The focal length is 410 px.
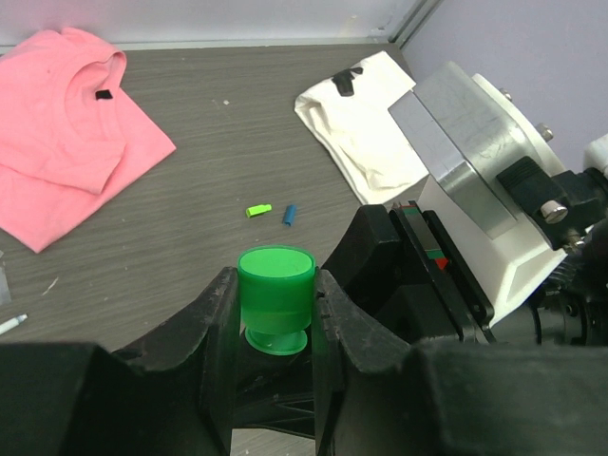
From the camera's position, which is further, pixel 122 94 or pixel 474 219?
pixel 122 94

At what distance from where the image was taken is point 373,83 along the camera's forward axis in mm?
717

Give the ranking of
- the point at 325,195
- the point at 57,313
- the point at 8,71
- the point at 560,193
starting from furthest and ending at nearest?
the point at 325,195 > the point at 8,71 > the point at 57,313 > the point at 560,193

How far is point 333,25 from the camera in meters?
0.76

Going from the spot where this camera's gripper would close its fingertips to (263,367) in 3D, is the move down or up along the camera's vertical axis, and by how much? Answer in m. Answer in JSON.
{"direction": "down", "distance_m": 0.042}

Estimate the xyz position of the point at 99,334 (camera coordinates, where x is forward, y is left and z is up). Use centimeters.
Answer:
(44.9, 23.2, -12.1)

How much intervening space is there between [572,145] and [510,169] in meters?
0.63

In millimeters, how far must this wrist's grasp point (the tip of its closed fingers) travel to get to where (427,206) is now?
72

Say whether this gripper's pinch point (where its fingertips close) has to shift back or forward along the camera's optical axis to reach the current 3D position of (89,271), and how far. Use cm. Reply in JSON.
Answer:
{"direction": "forward", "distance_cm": 31.9}

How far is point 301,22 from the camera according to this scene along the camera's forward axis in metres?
0.72

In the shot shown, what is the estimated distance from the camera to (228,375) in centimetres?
10.6

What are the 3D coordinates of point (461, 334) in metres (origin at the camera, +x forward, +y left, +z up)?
(0.132, -0.049, -0.034)

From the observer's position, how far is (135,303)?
475 millimetres

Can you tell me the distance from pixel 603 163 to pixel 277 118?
59.1cm

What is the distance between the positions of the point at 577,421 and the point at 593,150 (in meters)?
0.09

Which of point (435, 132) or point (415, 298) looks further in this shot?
point (415, 298)

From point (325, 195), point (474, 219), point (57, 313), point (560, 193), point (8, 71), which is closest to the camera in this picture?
point (560, 193)

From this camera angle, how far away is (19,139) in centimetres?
47.0

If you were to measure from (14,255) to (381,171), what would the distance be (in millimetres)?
517

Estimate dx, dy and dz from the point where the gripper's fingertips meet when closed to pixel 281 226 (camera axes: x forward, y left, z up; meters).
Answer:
(0.437, 0.021, 0.021)

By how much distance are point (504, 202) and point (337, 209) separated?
20.59 inches

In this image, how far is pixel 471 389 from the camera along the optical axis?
33mm

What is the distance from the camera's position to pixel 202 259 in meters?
0.53

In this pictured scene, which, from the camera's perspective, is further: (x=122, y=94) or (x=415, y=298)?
(x=122, y=94)

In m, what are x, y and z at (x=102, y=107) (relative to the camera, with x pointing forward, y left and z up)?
(0.531, 0.270, 0.161)

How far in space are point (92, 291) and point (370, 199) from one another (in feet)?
1.36

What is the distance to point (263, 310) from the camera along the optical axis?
134mm
